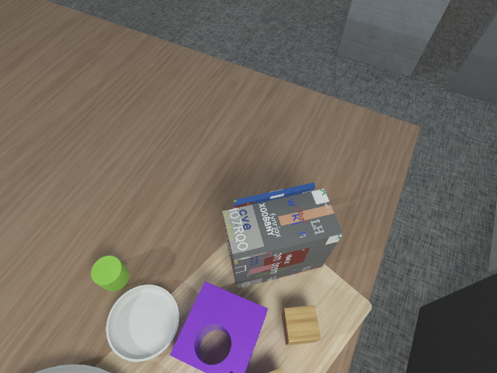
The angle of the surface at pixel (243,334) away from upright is 90°.
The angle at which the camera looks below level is 59°.
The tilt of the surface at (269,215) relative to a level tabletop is 0°.
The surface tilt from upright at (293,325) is 90°.
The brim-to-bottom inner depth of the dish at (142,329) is 0.01 m.
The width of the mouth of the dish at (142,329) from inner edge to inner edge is 0.08 m.
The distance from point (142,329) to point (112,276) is 0.08 m.
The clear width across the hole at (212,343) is 0.04 m.
